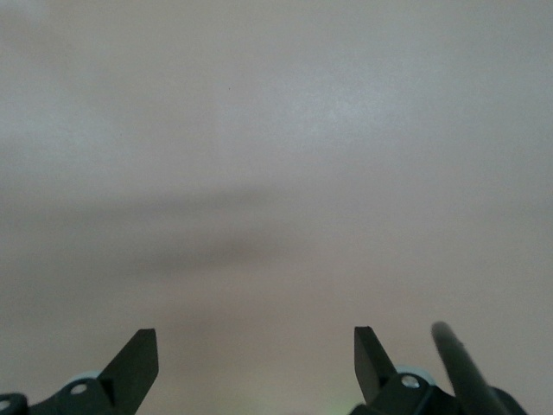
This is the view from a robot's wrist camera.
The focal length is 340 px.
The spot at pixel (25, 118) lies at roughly 23in from the camera.
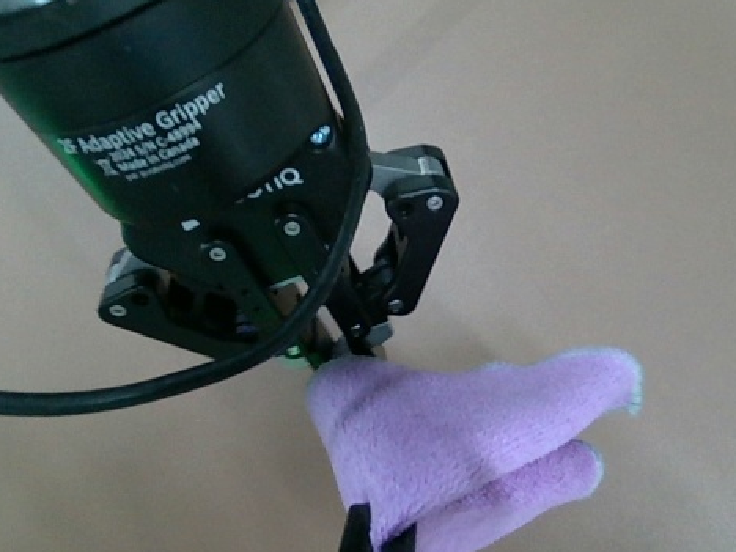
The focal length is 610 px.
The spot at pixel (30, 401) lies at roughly 7in from the camera.
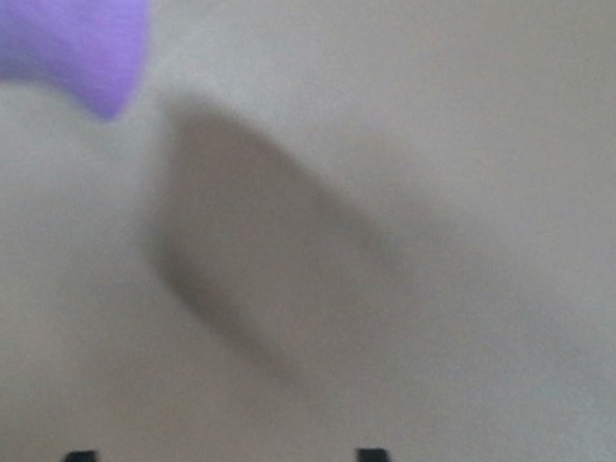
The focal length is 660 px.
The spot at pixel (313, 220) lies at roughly 19in from the camera.
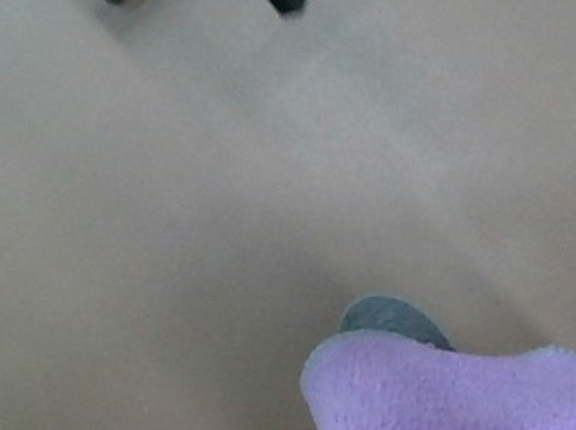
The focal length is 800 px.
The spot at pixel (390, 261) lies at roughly 19in from the camera.
